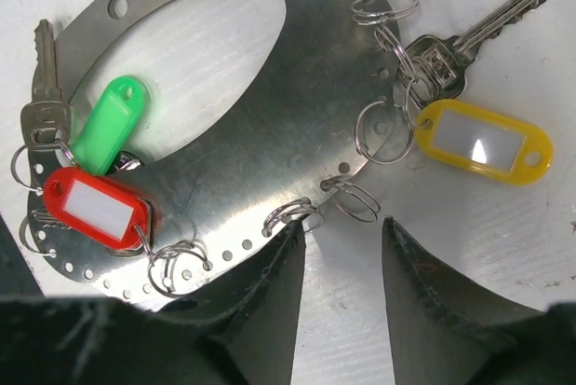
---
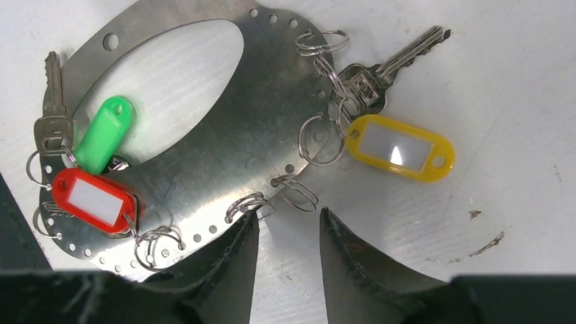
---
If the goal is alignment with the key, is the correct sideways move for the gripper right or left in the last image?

left

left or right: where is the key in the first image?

left

